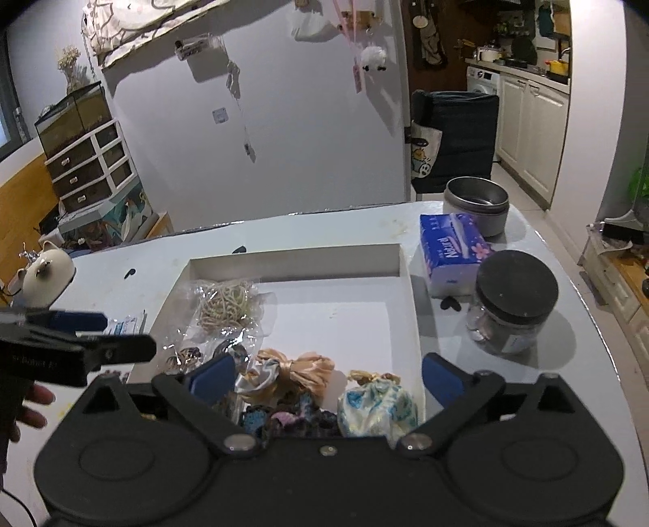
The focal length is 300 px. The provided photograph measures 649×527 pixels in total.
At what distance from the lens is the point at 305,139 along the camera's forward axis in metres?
1.026

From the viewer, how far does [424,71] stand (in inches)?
92.37

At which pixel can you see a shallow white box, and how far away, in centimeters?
(296,259), 41.4 centimeters

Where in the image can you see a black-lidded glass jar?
[511, 302]

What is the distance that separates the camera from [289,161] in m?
1.086

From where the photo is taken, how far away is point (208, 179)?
3.721 feet

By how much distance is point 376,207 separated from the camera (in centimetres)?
54.0

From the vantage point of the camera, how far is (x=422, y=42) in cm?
213.0

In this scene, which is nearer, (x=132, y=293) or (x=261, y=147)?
(x=132, y=293)

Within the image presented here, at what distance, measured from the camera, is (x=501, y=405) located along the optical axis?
76 mm

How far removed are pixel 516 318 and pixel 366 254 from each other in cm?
21.1

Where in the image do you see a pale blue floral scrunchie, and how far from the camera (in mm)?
(375, 405), 232 mm

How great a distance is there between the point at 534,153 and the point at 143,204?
2.341 metres

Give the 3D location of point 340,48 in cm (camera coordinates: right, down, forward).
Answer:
(3.1, -77.3, 77.8)

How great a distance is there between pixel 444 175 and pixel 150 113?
48.89 inches

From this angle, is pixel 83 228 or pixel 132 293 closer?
pixel 132 293

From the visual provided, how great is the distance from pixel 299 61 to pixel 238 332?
925 millimetres

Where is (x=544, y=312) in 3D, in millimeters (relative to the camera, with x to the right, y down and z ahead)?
(208, 30, 240)

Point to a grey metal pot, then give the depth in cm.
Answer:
(476, 204), 40.0 cm

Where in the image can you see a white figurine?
(44, 273)

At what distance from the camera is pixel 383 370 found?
1.018 ft

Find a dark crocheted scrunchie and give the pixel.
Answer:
(290, 417)

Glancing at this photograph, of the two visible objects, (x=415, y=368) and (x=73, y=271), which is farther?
(x=73, y=271)
